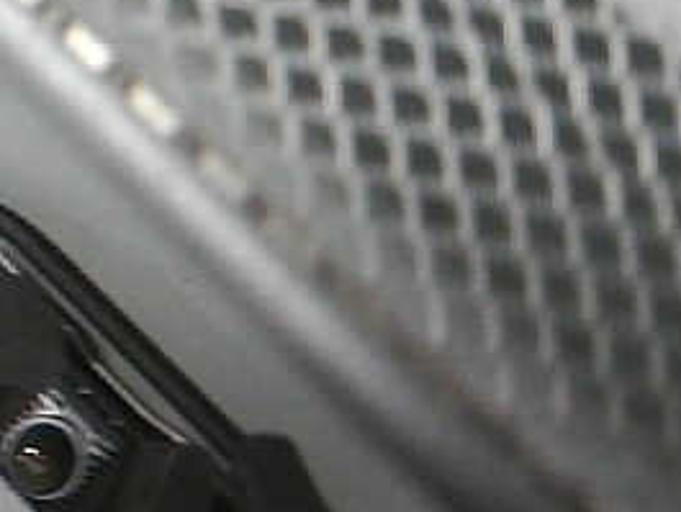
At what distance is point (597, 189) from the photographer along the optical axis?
179 millimetres

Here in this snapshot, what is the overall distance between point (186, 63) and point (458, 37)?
38 millimetres

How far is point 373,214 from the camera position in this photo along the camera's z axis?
18.0 centimetres

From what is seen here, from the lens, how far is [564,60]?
6.95 inches

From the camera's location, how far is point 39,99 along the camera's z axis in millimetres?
180

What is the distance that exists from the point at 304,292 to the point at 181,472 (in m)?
0.075

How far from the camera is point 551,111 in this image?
0.583 feet

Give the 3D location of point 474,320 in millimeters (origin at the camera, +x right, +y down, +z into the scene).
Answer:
(19, 9, 182)

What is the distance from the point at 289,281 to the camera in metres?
0.182

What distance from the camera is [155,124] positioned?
0.180m

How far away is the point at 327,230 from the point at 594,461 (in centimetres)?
5.0

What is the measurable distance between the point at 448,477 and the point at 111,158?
0.218 feet

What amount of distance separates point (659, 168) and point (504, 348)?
0.107ft

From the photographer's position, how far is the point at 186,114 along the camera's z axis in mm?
179

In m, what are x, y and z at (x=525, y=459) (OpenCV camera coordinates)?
(0.026, 0.029, 0.185)

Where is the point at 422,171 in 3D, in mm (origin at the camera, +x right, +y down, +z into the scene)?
(11, -12, 179)

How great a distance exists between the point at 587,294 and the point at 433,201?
0.082 ft

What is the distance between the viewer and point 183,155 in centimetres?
18.1
